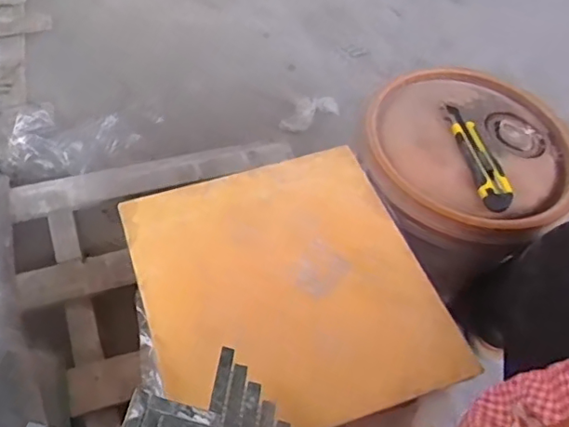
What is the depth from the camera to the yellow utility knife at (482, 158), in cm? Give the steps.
Edge pixels: (449, 105), (503, 212)
Actual size across the line of sight ≈ 16.1 cm
Size in pixels = √((503 − 449)² + (212 − 105)²) = 120 px
Focal length ≈ 550 px
Depth = focal length × actual size ÷ size in pixels = 550 × 16.1 ÷ 120 = 73.8 cm
